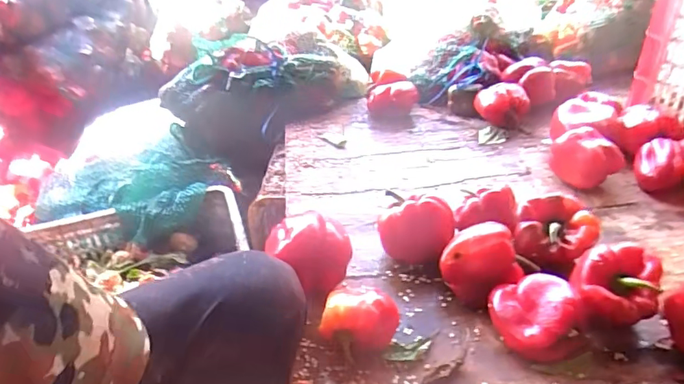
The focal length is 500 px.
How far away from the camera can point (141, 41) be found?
2212 mm

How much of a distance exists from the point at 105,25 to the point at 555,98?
60.33 inches

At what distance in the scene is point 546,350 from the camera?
54.3 centimetres

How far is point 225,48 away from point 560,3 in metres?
0.857

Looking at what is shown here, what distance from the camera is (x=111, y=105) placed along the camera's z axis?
1616 mm

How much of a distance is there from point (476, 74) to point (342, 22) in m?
0.433

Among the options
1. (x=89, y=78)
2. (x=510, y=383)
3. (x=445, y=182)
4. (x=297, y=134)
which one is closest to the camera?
(x=510, y=383)

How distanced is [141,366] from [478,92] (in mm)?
910

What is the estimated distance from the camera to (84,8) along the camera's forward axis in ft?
5.406

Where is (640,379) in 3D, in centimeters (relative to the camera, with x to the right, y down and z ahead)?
(30.7, 19.3, 52.4)

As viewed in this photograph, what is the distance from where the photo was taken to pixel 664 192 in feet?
2.573

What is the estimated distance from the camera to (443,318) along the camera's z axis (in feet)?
1.968

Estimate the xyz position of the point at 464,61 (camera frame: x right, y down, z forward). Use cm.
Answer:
(27.1, -29.0, 110.9)

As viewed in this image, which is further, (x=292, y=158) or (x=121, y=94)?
(x=121, y=94)

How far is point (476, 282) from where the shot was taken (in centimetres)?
60.5

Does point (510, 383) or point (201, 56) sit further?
point (201, 56)

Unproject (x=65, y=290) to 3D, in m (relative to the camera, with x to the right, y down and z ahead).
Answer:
(-0.146, 0.052, 0.259)

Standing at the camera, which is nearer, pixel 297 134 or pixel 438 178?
pixel 438 178

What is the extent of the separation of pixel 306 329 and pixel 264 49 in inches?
28.74

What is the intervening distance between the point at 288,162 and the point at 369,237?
28.1 centimetres

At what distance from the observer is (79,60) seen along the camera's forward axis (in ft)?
5.154

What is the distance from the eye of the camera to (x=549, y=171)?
2.832ft

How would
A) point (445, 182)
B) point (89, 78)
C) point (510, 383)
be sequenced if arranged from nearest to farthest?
1. point (510, 383)
2. point (445, 182)
3. point (89, 78)
